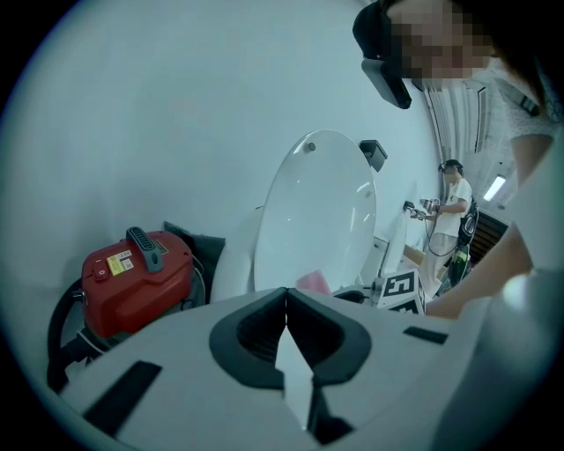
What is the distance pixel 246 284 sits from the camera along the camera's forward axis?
7.85 inches

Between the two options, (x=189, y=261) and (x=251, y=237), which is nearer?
(x=251, y=237)

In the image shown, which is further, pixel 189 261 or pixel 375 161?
pixel 375 161

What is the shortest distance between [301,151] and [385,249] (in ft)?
2.507

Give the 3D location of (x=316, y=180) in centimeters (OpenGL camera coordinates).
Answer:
(6.5, 8.6, -24.2)

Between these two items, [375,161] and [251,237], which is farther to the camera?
[375,161]

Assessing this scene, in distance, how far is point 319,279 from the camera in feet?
0.911

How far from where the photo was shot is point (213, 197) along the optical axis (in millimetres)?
466

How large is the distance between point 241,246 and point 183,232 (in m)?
0.329

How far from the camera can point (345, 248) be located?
1.134ft

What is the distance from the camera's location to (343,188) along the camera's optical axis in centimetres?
29.6

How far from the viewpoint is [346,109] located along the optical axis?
52.6 centimetres

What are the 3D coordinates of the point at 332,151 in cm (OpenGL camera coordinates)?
(10.3, 15.3, -24.7)

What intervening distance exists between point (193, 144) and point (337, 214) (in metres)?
0.515

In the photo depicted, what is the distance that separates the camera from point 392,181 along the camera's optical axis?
913 mm

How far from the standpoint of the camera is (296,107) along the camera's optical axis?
44.7 cm

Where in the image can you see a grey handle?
[153, 258]

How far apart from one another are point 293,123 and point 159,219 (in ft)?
2.156
